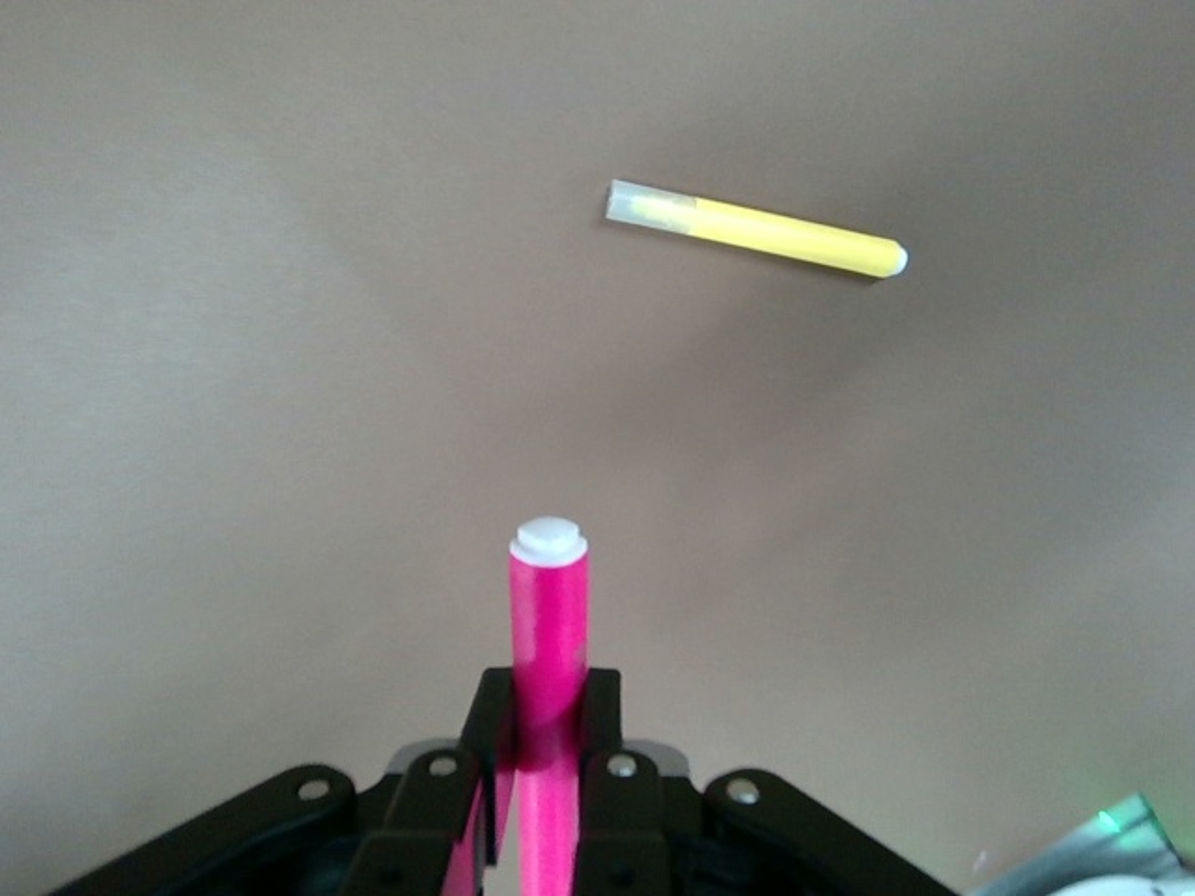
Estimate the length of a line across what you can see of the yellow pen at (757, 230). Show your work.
Actual span ~ 13.3 cm
Endpoints: (608, 198), (906, 262)
Span in pixels = sqrt((906 - 608)**2 + (262 - 198)**2) = 305 px
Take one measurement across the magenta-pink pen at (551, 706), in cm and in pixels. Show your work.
Actual span ~ 1.2 cm
Endpoints: (516, 706), (577, 706)
Span in pixels = 577 - 516 = 61 px
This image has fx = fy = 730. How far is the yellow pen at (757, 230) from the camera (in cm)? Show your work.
Distance = focal length * actual span / span in pixels = 730 * 13.3 / 305 = 31.8 cm
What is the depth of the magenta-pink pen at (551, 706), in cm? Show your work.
Distance = focal length * actual span / span in pixels = 730 * 1.2 / 61 = 14.4 cm
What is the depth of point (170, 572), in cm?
33.0
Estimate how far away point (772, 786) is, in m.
0.110
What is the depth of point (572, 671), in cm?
14.1
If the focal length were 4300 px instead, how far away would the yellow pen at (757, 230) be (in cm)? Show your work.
Distance = focal length * actual span / span in pixels = 4300 * 13.3 / 305 = 187.5 cm
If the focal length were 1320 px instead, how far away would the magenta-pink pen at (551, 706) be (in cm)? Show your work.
Distance = focal length * actual span / span in pixels = 1320 * 1.2 / 61 = 26.0 cm
